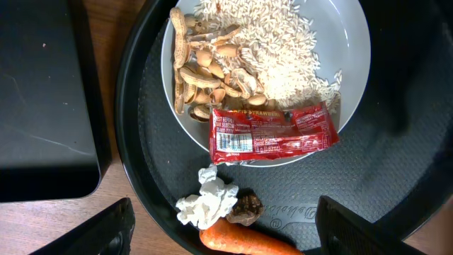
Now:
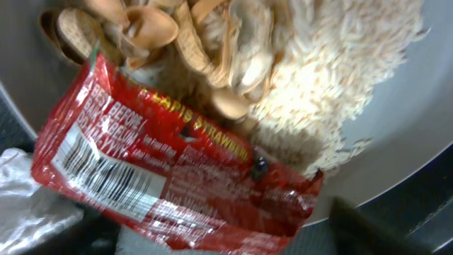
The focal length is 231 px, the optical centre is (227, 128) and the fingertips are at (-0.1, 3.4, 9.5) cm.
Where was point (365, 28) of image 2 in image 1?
[279, 43]
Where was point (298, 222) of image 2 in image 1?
[319, 124]
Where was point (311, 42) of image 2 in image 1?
[263, 62]
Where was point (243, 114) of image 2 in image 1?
[265, 100]
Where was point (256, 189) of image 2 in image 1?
[292, 124]
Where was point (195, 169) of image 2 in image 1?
[260, 128]
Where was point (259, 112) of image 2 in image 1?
[270, 95]
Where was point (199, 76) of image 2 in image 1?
[239, 98]
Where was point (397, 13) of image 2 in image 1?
[288, 28]
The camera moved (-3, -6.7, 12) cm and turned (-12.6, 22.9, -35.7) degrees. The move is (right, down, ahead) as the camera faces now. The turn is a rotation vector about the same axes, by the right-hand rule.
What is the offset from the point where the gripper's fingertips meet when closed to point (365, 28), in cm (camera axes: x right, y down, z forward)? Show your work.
Same point in image 1: (279, 43)
Lens distortion: small
Corrected for the turn = (279, 43) rotated by (12.6, -22.9, 35.7) degrees = (249, 11)
Shift in x = 249 - 365 = -116 px
Pixels from centre = 249 - 227 = 22 px
Depth = (focal length × move right - pixels from centre × move ahead) / shift = (231 × (-3) - 22 × 12) / (-116) = (-693 - 264) / (-116) = -957 / (-116) = 8.2 cm
Right of the camera = (x - centre x) × depth / focal length = (365 - 227) × 8.2 / 231 = 4.9 cm
Down from the camera = (y - centre y) × depth / focal length = (28 - 128) × 8.2 / 231 = -3.5 cm
From the fingertips = (right, down, depth) - fingertips = (4.9, -3.5, 8.2) - (-0.1, 3.4, 9.5) = (5.0, -6.9, -1.3) cm
Between the fingers? no
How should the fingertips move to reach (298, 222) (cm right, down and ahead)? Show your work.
Same point in image 1: (319, 124)
Lens distortion: small
Corrected for the turn = (319, 124) rotated by (12.6, -22.9, 35.7) degrees = (229, 101)
Shift in y = 101 - 222 = -121 px
Pixels from centre = 101 - 128 = -27 px
Depth = (focal length × move down - pixels from centre × move ahead) / shift = (231 × (-6.7) - (-27) × 12) / (-121) = (-1547.7 - (-324)) / (-121) = -1223.7 / (-121) = 10.1 cm
Right of the camera = (x - centre x) × depth / focal length = (298 - 227) × 10.1 / 231 = 3.1 cm
Down from the camera = (y - centre y) × depth / focal length = (222 - 128) × 10.1 / 231 = 4.1 cm
From the fingertips = (right, down, depth) - fingertips = (3.1, 4.1, 10.1) - (-0.1, 3.4, 9.5) = (3.2, 0.7, 0.6) cm
Between the fingers? maybe
